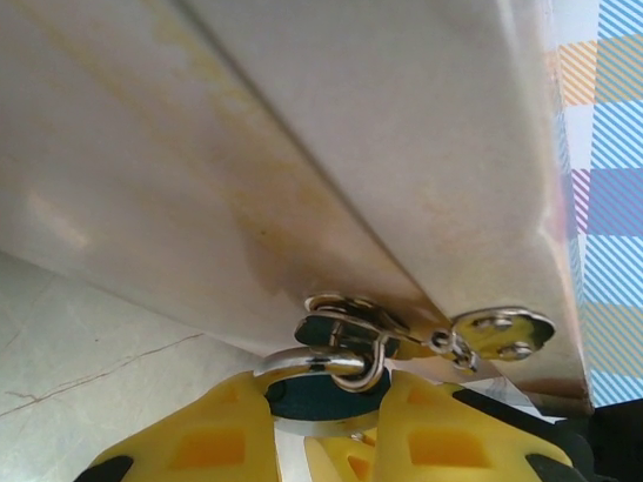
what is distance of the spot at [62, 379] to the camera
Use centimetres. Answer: About 11.5cm
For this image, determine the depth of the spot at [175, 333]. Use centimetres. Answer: About 14.4cm
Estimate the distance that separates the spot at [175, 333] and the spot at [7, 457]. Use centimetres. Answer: About 5.1cm
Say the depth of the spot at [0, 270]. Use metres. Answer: About 0.102m
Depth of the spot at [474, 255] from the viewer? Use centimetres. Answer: About 6.5cm
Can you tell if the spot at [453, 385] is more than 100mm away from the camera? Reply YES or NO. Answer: YES
